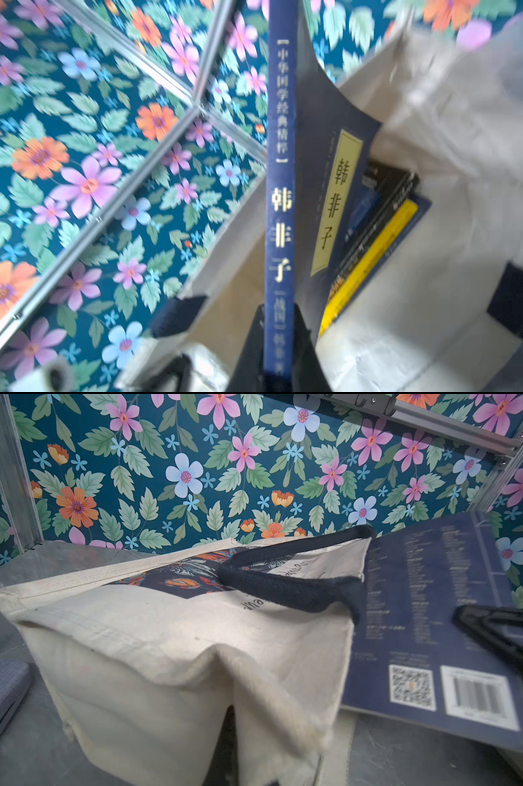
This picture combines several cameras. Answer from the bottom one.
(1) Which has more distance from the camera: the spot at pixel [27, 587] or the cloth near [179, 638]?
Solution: spot at pixel [27, 587]
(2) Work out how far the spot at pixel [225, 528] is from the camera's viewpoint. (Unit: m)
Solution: 0.584
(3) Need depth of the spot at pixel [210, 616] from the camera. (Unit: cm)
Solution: 12.4
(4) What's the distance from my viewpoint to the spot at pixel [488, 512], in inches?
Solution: 26.7
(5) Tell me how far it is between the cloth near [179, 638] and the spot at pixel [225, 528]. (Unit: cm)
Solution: 51.6
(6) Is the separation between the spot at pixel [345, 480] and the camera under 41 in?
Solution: Yes.
